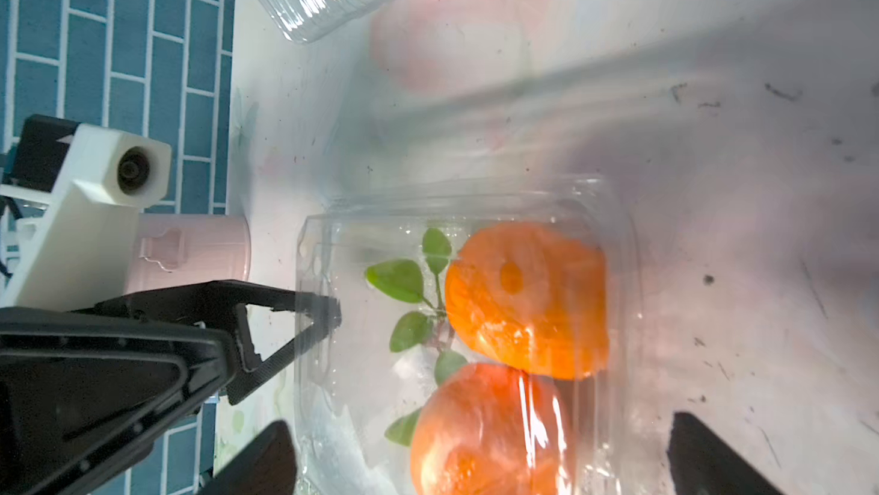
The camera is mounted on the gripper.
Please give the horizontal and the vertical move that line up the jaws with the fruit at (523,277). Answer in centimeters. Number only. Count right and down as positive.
(1.8, -0.1)
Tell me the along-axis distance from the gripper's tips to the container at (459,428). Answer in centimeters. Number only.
3.6
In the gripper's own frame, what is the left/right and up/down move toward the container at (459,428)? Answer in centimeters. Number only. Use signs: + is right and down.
(-0.5, 4.8)
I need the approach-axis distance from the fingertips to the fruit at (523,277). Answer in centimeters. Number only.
5.5
